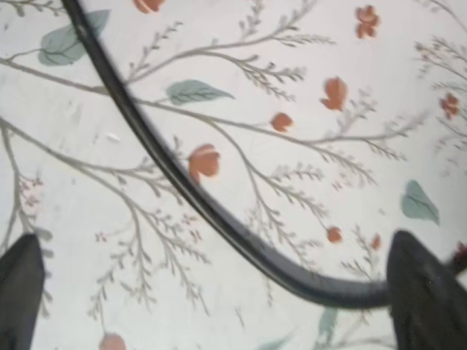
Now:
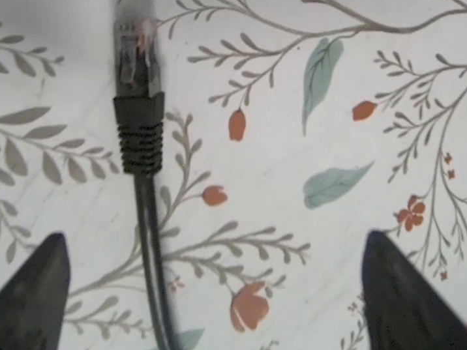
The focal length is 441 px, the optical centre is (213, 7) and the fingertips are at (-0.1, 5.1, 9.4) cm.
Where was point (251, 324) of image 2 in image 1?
[153, 7]
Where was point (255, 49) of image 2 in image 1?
out of view
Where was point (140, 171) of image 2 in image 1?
out of view
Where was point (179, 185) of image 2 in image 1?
out of view
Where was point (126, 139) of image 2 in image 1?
out of view
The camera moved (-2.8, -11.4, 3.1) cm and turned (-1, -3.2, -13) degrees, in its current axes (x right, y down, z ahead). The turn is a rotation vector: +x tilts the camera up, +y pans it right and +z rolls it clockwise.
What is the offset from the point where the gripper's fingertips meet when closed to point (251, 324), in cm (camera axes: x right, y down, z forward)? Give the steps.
In image 1: (153, 7)
Lens distortion: small
Corrected for the turn = (153, 7) rotated by (1, 3.2, 13) degrees = (180, -11)
Parallax in y = -11 - 324 = -335 px
Pixels from centre = -11 - 7 = -18 px
Depth = (focal length * move down - pixels from centre * move ahead) / parallax = (441 * (-11.4) - (-18) * 3.1) / (-335) = (-5027.4 - (-55.8)) / (-335) = -4971.6 / (-335) = 14.8 cm
Right of the camera ~ 1.3 cm
Down from the camera ~ 10.0 cm
From the fingertips = (right, down, depth) - fingertips = (1.3, 10.0, 14.8) - (-0.1, 5.1, 9.4) = (1.4, 4.9, 5.4) cm
If I closed now, would that point be between the fingertips? no
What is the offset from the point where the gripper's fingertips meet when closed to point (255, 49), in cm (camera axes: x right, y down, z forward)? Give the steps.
In image 1: out of view, so can't triangulate
Estimated depth ~ 15.2 cm
Right of the camera = (x - centre x) * depth / focal length = (255 - 213) * 15.2 / 441 = 1.4 cm
Down from the camera = (y - centre y) * depth / focal length = (49 - 7) * 15.2 / 441 = 1.4 cm
From the fingertips = (right, down, depth) - fingertips = (1.4, 1.4, 15.2) - (-0.1, 5.1, 9.4) = (1.5, -3.7, 5.8) cm
If I closed now, would that point be between the fingertips? no
